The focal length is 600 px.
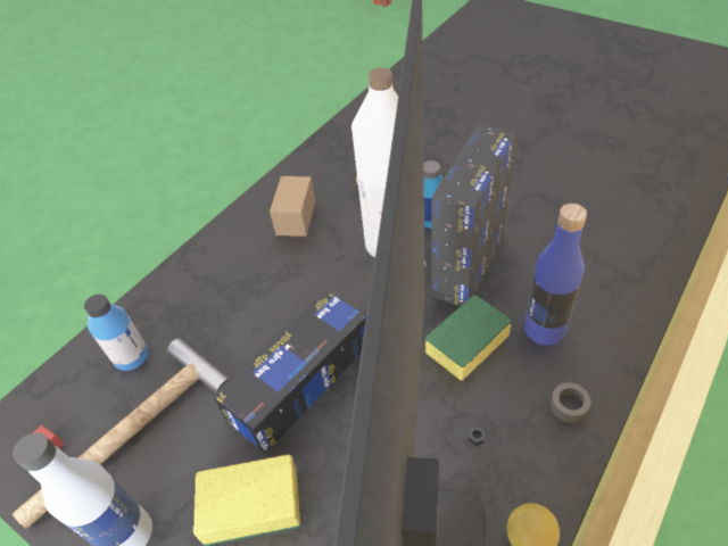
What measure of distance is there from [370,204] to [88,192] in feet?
5.986

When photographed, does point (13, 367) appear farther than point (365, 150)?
Yes

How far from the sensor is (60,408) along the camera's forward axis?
85.3 cm

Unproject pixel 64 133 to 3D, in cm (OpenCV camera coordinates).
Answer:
(-128.2, -59.7, 264.6)

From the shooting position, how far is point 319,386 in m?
0.813

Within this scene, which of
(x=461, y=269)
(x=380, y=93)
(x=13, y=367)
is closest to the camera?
(x=380, y=93)

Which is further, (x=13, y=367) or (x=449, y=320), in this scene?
(x=13, y=367)

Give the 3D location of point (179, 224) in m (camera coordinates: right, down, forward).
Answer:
(-0.665, -0.174, 2.209)

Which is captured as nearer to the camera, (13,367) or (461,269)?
(461,269)

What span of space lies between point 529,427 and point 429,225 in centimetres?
38.9

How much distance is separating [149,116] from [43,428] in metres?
2.142

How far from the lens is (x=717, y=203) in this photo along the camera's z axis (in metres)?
1.011

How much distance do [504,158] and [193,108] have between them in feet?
7.139

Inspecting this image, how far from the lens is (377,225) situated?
3.052 feet

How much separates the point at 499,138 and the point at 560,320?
10.46 inches

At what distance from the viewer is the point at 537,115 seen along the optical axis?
1214mm

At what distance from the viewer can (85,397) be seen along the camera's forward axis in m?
0.861

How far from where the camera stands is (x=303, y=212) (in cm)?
100.7

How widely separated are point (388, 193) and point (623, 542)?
23.1cm

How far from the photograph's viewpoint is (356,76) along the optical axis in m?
2.776

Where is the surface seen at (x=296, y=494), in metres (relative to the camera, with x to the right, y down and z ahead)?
(-0.080, 0.262, 0.719)

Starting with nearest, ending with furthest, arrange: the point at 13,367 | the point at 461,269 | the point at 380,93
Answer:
the point at 380,93
the point at 461,269
the point at 13,367

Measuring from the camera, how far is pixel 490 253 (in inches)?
37.20
